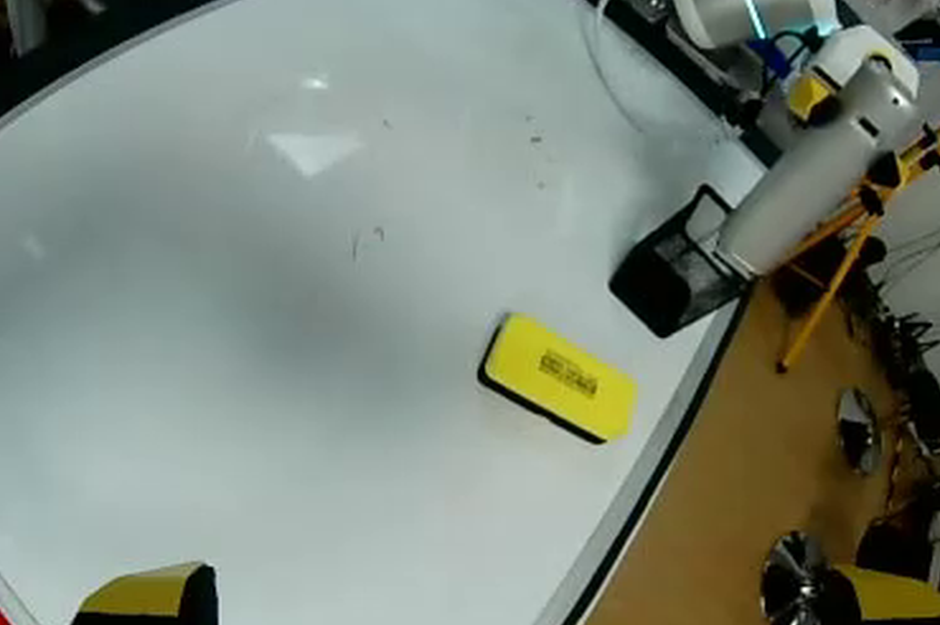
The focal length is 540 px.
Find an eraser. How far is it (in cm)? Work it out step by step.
Location: (557, 379)
Edges: (491, 340), (631, 423)
Size in pixels = sqrt((631 - 491)^2 + (423 - 340)^2) = 163 px
Actual size: about 11.7 cm
Depth = focal length * actual size / size in pixels = 540 * 11.7 / 163 = 38.8 cm
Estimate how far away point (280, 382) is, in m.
0.31
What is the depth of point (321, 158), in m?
0.38
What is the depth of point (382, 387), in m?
0.33
